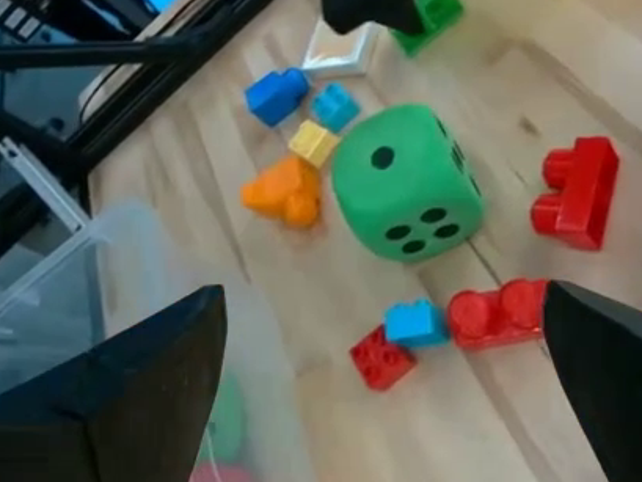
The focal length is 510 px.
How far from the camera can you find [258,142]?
0.52m

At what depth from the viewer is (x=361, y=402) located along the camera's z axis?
35.9 cm

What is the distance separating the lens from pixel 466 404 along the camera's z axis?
318 millimetres

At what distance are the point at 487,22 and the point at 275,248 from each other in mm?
263

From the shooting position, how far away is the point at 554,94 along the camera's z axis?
35.6 cm

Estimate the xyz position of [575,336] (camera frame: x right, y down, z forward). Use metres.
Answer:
(0.047, 0.018, 0.092)

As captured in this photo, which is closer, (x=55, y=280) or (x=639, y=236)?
(x=639, y=236)

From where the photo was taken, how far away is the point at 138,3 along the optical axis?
1.66m

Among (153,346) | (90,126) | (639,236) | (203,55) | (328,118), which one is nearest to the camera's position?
(153,346)

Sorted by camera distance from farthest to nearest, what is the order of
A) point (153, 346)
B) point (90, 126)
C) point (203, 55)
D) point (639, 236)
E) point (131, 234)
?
point (90, 126) → point (203, 55) → point (131, 234) → point (639, 236) → point (153, 346)

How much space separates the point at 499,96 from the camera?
14.99 inches

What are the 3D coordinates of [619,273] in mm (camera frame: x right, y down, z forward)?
(177, 20, 293)

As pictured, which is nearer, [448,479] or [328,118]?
[448,479]

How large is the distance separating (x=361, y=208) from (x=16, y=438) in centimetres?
27.6

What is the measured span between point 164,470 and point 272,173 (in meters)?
0.38

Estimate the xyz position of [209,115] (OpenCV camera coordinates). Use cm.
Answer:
(-12.7, -14.4, 58.8)

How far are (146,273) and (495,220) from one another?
0.23 m

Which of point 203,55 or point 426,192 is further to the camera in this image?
point 203,55

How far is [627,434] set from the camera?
0.260ft

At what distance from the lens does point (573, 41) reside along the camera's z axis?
1.187 feet

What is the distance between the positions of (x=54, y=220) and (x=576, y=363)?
0.74 metres

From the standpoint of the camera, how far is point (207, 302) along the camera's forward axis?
9.7 centimetres

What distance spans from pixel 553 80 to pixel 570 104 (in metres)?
0.03
